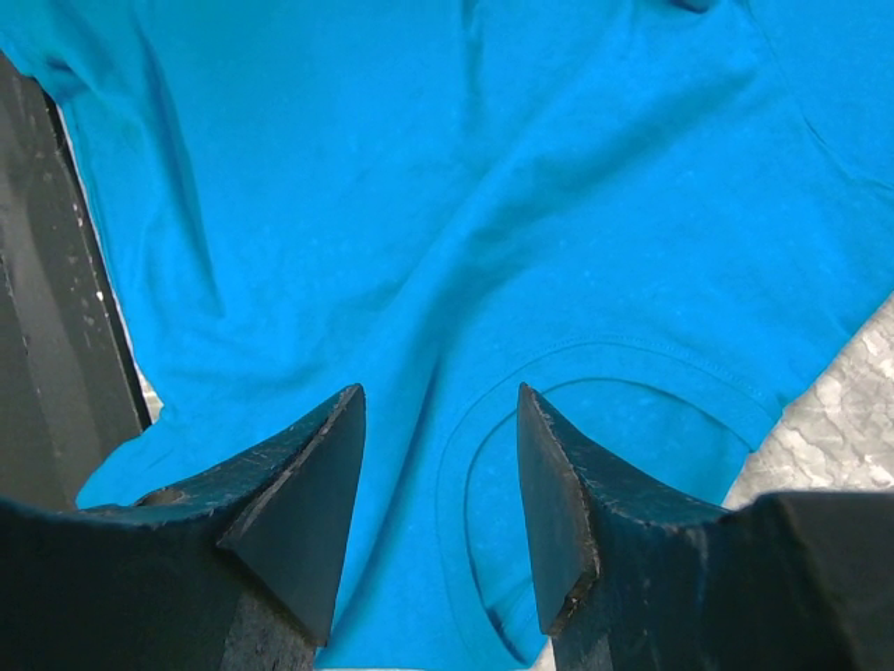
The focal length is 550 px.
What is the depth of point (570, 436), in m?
0.107
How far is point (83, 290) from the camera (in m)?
0.350
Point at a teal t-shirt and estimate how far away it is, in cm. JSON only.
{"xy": [619, 206], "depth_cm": 27.8}
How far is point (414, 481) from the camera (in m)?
0.292
